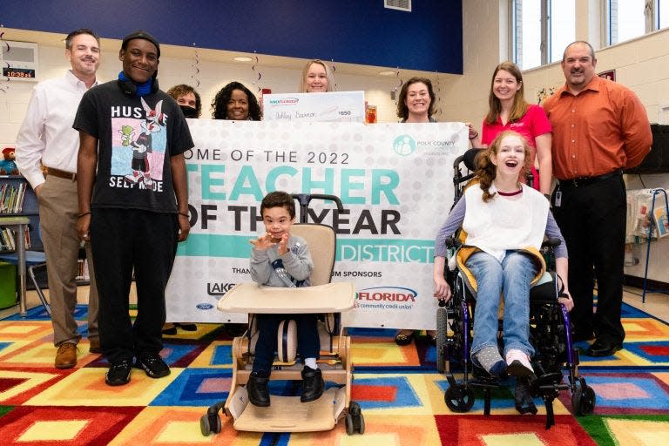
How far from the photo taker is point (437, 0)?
7.90m

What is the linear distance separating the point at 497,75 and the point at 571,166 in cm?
69

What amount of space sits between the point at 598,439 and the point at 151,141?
7.54 ft

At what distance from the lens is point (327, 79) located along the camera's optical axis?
11.3 feet

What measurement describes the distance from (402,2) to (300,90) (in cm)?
480

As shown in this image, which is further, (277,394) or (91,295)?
(91,295)

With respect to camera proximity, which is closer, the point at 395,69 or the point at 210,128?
the point at 210,128

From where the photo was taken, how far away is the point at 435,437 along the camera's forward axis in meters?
1.93

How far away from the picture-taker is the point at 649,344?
3.18 meters

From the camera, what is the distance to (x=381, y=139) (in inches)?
122

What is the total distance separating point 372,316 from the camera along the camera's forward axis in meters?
3.12

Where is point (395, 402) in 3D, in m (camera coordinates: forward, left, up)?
(2.27, -0.27, -0.79)

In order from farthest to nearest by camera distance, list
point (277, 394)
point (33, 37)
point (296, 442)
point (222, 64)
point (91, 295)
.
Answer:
point (222, 64) > point (33, 37) > point (91, 295) > point (277, 394) > point (296, 442)

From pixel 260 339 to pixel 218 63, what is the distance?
6000mm

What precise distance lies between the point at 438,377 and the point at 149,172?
1.74 metres

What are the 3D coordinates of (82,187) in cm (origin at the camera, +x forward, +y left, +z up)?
(252, 122, 17)

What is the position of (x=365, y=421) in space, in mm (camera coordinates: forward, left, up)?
(2088, -124, -796)

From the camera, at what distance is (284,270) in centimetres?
225

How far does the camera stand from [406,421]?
2.08 m

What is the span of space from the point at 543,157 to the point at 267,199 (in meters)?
1.67

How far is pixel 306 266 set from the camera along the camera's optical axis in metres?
2.25

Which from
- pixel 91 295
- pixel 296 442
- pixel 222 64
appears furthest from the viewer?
pixel 222 64

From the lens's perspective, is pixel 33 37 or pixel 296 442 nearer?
pixel 296 442
